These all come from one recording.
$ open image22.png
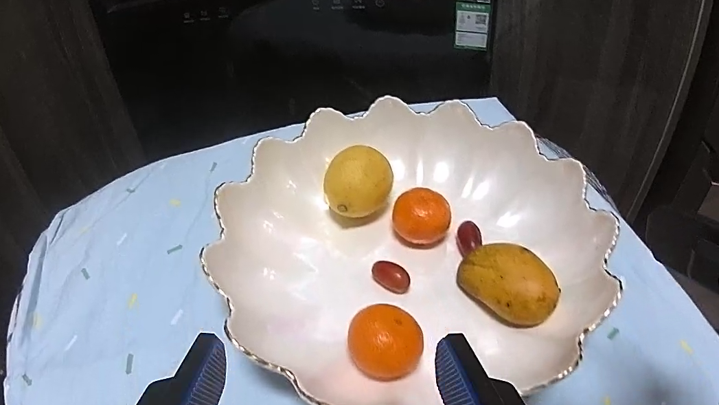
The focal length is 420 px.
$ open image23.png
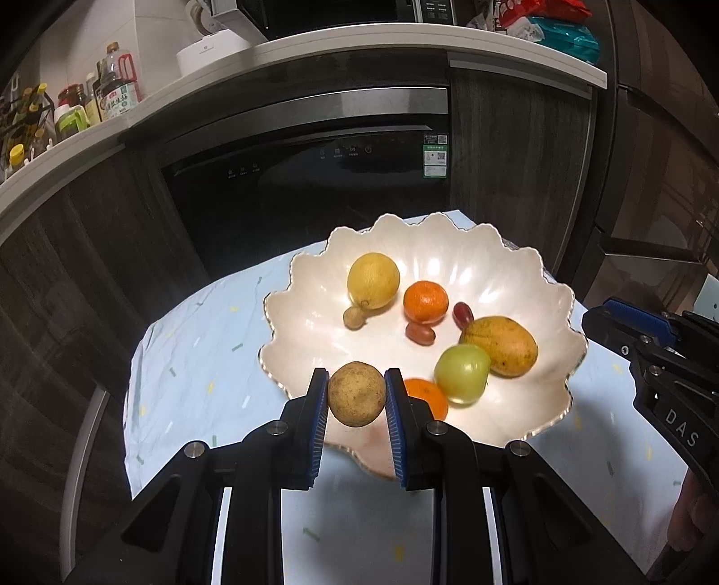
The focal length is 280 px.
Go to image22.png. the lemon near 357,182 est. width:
2.2 inches
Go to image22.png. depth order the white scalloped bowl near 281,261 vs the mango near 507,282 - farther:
The white scalloped bowl
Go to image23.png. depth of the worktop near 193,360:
10.9 inches
